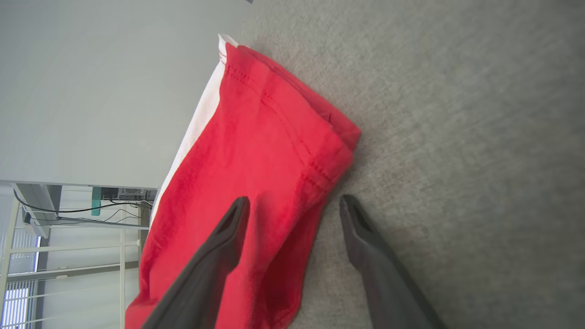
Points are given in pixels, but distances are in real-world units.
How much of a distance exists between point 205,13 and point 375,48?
516mm

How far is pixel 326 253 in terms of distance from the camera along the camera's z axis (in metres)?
0.095

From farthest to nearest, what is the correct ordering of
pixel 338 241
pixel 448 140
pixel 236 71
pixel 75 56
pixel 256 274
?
pixel 75 56 → pixel 236 71 → pixel 256 274 → pixel 338 241 → pixel 448 140

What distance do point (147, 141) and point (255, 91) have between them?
78.2 cm

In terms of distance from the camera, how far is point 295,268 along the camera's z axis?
10.6cm

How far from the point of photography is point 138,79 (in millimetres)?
531

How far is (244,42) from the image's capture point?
0.187 m

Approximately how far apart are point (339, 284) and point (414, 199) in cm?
4.5

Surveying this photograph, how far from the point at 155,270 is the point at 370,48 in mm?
260

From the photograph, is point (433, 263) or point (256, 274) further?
point (256, 274)

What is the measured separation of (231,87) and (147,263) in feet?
0.645

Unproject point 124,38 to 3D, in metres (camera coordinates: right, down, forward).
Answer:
(-0.341, -0.295, 0.442)

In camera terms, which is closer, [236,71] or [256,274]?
[256,274]

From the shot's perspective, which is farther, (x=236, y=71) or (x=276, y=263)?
(x=236, y=71)

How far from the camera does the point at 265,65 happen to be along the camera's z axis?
129 mm

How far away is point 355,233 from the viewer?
0.075 m

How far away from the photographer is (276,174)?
113 mm

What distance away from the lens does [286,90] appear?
0.370 ft

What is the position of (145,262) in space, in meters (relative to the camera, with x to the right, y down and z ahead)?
(-0.151, 0.080, 0.228)

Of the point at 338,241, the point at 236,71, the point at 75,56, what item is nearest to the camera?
the point at 338,241

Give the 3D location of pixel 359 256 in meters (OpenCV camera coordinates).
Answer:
(0.022, 0.024, 0.075)

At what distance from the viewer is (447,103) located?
0.064 metres

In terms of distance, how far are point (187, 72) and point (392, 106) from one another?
0.604 metres
